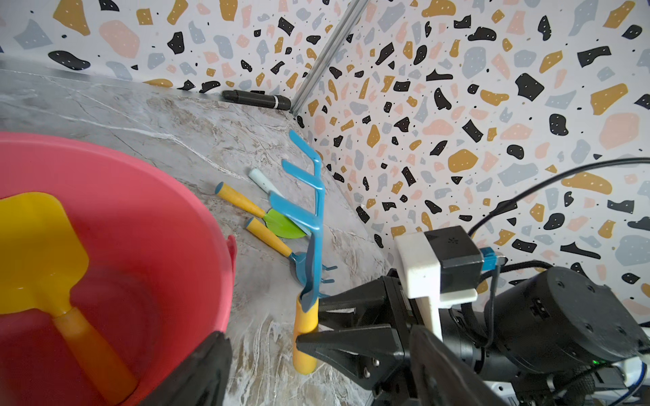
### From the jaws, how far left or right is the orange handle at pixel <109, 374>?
From here, 8.1 inches to the left.

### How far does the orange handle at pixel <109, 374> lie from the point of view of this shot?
I'd estimate 8.6 inches.

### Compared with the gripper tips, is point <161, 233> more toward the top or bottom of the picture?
Point <161, 233> is closer to the top edge than the gripper tips.

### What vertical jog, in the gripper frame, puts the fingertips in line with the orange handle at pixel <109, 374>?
The orange handle at pixel <109, 374> is 5.6 inches down.

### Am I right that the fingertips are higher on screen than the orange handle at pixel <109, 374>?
Yes.

